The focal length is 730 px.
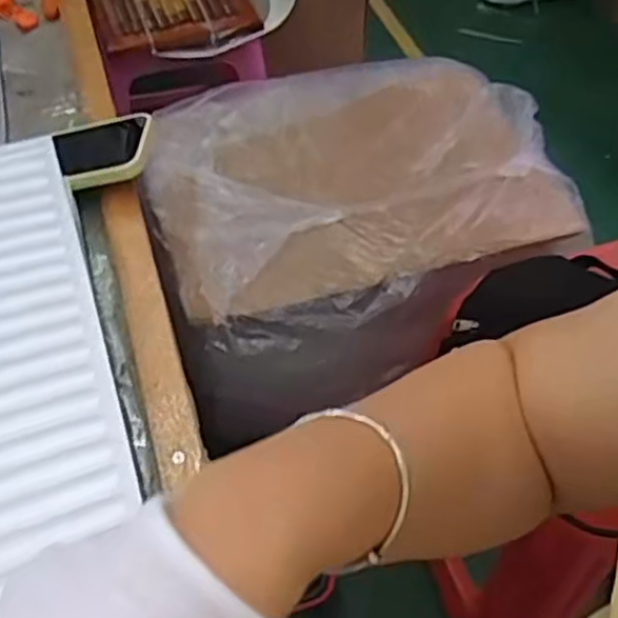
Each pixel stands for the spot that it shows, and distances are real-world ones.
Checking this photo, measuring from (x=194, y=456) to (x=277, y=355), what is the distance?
364 mm

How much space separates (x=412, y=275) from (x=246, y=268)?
0.626ft

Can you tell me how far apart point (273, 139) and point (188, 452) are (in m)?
0.622

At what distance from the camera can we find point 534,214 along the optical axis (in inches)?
35.67

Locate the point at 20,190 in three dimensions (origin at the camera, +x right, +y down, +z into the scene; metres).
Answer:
(-0.197, -0.082, 0.506)

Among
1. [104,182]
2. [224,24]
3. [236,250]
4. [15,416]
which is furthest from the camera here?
[224,24]

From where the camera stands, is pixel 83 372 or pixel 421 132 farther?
pixel 421 132

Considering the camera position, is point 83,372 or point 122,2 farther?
point 122,2

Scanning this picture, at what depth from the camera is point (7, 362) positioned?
0.418m

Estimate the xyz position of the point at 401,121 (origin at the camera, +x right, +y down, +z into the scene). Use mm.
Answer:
(129, -261, 1005)

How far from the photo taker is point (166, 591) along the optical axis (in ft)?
0.722

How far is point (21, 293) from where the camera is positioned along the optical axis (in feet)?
1.480

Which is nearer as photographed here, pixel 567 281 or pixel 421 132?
pixel 567 281

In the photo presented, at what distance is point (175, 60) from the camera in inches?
44.83

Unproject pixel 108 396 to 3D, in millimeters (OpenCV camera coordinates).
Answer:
(-108, 47, 401)

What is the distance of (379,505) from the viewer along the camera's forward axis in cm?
26.6

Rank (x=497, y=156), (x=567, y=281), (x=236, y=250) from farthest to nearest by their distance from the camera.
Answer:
(x=497, y=156) → (x=236, y=250) → (x=567, y=281)

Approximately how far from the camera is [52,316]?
43.8 cm

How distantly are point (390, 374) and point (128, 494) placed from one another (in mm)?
654

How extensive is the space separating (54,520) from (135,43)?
91.8cm

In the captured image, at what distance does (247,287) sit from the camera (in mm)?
803

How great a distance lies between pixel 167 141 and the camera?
3.110ft

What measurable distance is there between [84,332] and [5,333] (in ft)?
0.150
